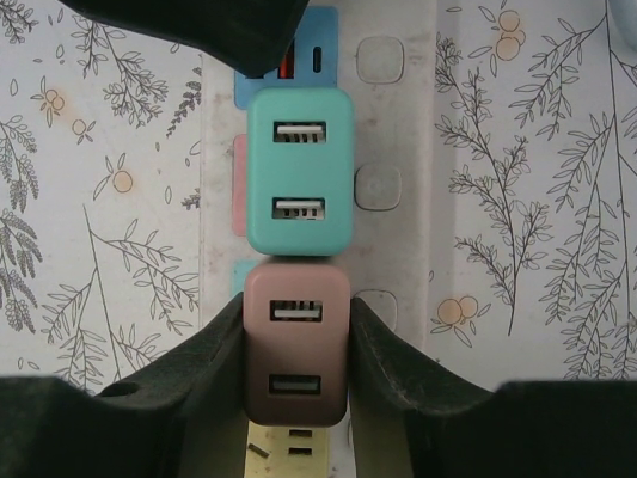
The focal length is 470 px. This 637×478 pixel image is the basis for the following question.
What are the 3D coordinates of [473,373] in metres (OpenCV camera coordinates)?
(0.062, 0.054, 0.189)

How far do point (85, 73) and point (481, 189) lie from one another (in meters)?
0.164

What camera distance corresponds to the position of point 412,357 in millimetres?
93

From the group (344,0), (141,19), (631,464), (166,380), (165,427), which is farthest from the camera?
(344,0)

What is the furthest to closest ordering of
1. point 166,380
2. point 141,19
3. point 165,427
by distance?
point 141,19 → point 166,380 → point 165,427

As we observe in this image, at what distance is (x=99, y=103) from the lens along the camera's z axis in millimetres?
185

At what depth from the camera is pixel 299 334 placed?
11.4cm

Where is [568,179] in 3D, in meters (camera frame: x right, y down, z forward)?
(0.098, -0.023, 0.187)

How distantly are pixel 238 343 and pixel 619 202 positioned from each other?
162 millimetres

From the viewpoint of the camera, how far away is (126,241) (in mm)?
187

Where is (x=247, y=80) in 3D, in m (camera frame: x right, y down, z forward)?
(-0.023, -0.052, 0.155)

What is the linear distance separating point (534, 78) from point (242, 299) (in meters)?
0.142

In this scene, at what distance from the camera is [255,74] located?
14.6 cm

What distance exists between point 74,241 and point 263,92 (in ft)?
0.394

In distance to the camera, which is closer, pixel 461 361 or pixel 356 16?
pixel 356 16

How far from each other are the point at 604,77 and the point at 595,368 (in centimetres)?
11.5

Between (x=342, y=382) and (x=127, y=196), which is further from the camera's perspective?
(x=127, y=196)

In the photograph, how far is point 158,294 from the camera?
0.188 metres

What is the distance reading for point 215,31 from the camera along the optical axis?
12.4cm

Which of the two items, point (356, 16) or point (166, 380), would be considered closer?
point (166, 380)

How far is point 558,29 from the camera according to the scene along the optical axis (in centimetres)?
18.5

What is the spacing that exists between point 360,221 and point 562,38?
0.112 metres

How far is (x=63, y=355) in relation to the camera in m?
0.188
